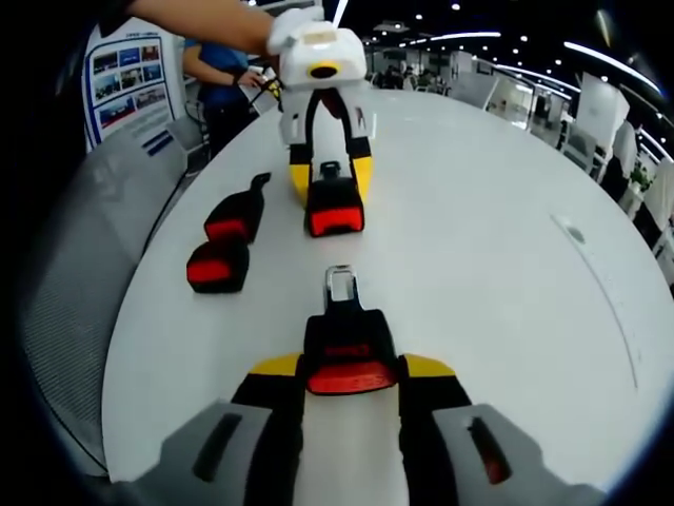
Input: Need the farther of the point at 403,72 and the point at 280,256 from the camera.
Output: The point at 403,72, by depth.
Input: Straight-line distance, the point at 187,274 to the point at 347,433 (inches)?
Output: 6.5in
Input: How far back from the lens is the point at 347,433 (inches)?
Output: 3.9in or so.
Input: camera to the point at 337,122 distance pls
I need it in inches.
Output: The point at 337,122 sits about 19.5in away.
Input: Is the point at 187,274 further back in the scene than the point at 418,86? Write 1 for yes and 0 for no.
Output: 0
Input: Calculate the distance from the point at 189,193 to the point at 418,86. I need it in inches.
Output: The distance is about 235.5in.
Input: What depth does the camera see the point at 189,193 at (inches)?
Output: 12.1in, roughly.
